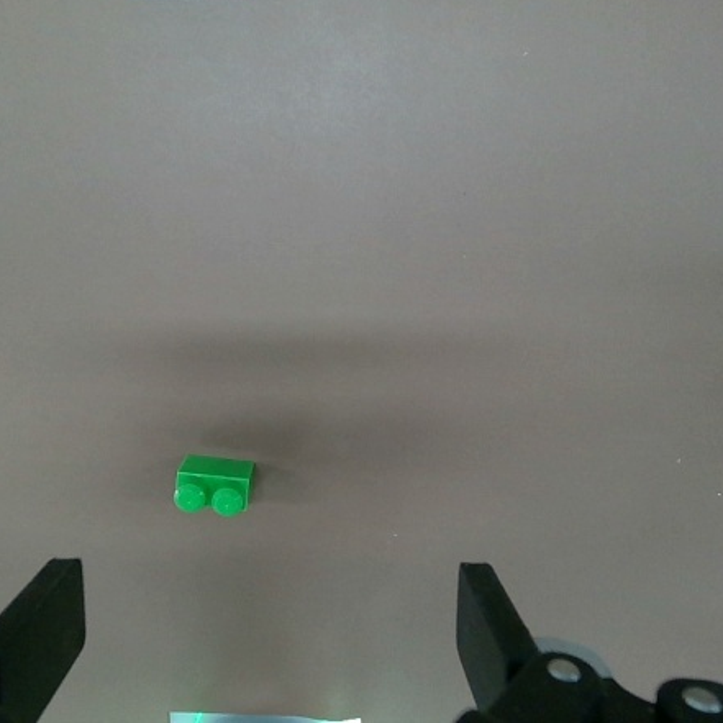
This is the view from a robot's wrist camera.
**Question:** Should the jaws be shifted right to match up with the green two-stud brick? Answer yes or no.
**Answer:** no

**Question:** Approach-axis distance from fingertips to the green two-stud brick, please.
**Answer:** I'd say 0.370 m.

